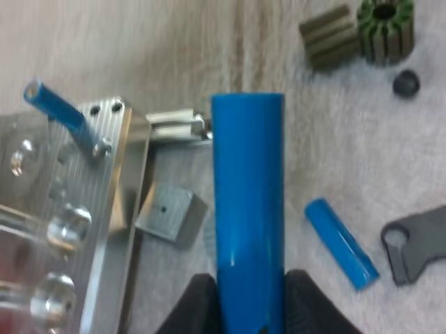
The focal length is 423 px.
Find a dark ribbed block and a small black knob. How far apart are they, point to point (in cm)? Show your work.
Dark ribbed block: pixel (328, 35), depth ~ 33.2 cm
Small black knob: pixel (405, 83), depth ~ 30.8 cm
Difference across the image ~ 6.6 cm
Depth difference = 33.2 - 30.8 = 2.4 cm
Total distance = sqrt(difference across the image**2 + depth difference**2) = sqrt(6.6**2 + 2.4**2) = 7.0 cm
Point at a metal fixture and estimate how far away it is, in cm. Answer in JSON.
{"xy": [63, 230], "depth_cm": 32.5}
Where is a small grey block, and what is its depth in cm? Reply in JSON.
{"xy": [171, 215], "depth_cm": 32.5}
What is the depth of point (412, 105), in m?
0.314
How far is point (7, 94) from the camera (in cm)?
50.5
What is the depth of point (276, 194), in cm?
8.9
